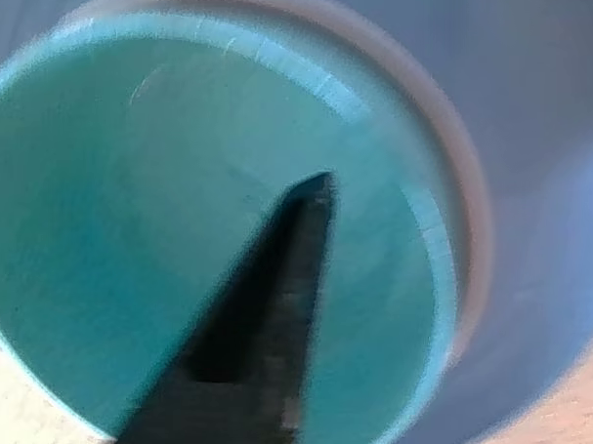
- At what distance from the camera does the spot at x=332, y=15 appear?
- approx. 18.7 centimeters
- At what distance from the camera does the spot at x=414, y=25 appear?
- approx. 18.5 centimeters
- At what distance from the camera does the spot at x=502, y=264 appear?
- approx. 19.8 centimeters
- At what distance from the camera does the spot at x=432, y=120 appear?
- approx. 18.7 centimeters
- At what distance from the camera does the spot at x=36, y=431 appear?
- approx. 25.6 centimeters
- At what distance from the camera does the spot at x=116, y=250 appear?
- approx. 20.9 centimeters
